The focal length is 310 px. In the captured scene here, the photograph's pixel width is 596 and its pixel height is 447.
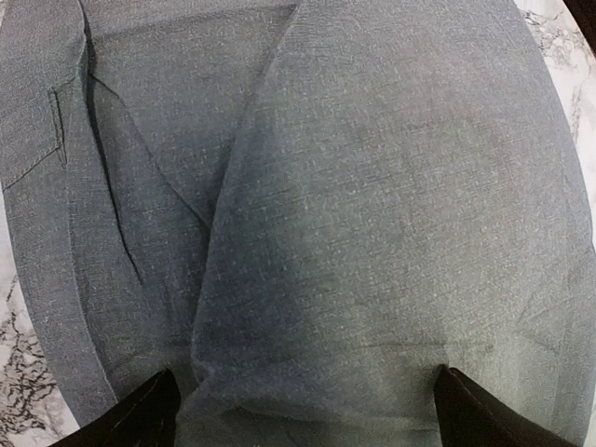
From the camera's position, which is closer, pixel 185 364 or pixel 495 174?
pixel 185 364

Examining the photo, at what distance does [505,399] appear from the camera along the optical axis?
0.377 ft

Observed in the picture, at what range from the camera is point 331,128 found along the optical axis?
0.108m

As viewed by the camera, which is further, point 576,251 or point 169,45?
point 576,251

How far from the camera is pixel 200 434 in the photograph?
9.5 cm

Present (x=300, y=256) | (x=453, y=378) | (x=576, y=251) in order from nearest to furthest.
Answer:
(x=453, y=378) → (x=300, y=256) → (x=576, y=251)

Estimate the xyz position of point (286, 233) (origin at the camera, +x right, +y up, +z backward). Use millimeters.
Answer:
(-6, -1, -104)

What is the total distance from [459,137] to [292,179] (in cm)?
7.3

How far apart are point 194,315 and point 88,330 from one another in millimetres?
43

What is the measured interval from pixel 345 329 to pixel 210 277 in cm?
4.9

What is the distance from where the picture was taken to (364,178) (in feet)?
0.359

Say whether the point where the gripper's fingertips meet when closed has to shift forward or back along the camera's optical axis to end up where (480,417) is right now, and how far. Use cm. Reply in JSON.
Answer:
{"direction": "back", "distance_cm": 3.0}

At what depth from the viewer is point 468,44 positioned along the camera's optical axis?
12.0 cm

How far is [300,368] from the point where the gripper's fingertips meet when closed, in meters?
0.010

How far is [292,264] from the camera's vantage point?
4.10 inches

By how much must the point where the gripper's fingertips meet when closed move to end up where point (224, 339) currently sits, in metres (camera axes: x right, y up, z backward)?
(-0.027, 0.016, -0.006)

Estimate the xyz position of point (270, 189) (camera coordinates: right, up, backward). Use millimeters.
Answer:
(-11, 13, -104)

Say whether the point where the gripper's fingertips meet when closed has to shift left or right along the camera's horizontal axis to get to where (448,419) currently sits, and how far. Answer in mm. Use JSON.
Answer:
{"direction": "right", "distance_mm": 45}

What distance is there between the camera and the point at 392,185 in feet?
0.364

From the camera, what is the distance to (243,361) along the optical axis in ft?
0.324

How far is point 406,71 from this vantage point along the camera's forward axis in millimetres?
113

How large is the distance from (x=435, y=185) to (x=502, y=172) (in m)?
0.039

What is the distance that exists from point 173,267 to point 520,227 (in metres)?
0.146

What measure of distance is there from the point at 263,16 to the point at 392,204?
0.294 ft

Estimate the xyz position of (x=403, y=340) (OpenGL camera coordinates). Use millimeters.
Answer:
(37, -41, -108)

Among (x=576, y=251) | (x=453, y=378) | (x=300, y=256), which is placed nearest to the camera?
(x=453, y=378)
